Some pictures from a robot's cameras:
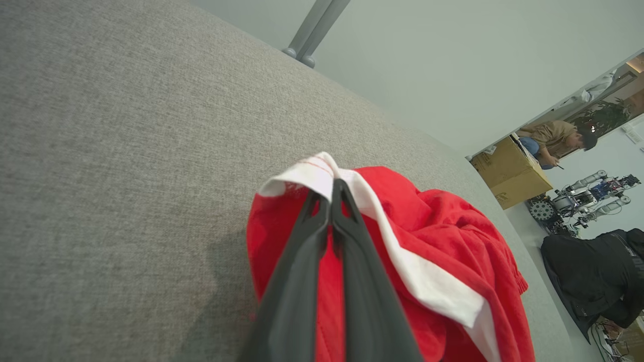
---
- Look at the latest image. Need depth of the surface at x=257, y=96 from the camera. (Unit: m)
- I'd estimate 0.198 metres.
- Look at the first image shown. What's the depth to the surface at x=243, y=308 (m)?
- I'd say 0.112 metres.
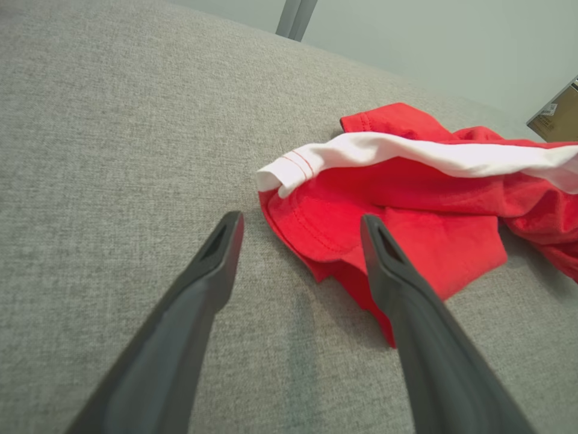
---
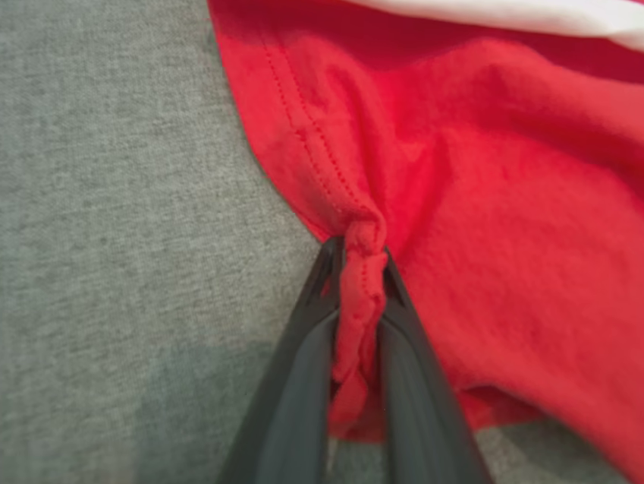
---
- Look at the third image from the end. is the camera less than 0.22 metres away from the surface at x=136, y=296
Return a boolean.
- True
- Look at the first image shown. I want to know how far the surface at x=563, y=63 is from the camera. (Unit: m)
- Estimated at 0.718 metres.
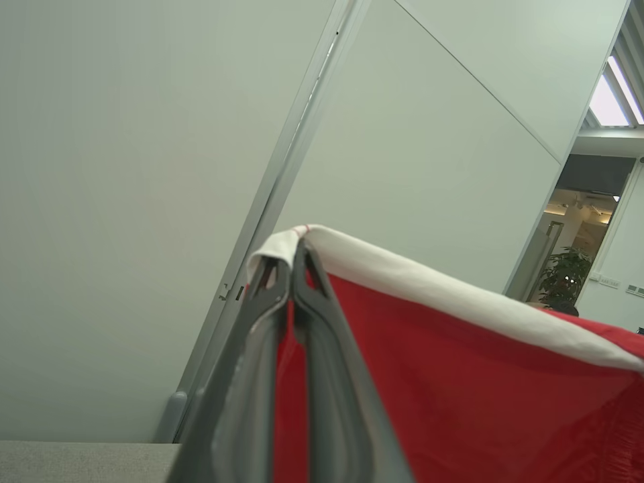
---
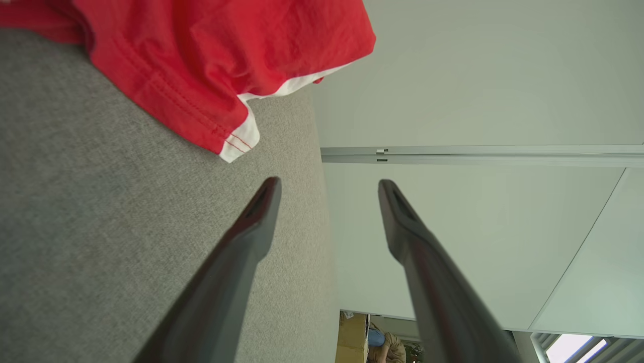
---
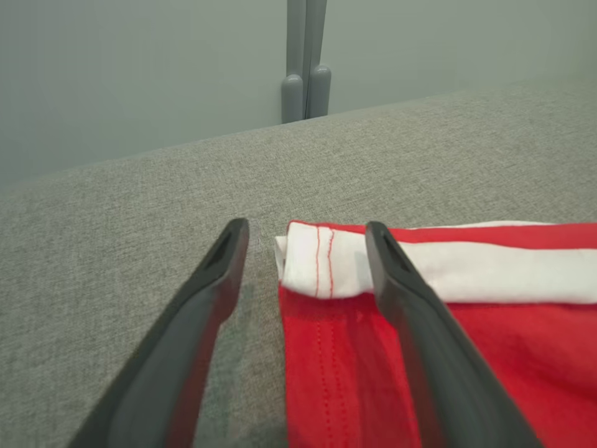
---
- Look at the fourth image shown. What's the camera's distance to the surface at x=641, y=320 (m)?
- Around 2.735 metres.
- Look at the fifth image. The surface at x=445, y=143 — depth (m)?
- I'd estimate 0.698 metres.
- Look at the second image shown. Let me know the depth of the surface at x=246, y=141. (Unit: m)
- The depth is 0.171 metres.
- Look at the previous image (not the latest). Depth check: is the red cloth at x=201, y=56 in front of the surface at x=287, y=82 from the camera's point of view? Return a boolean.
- True
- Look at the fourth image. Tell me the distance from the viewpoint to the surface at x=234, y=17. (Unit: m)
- Depth: 0.410 metres.
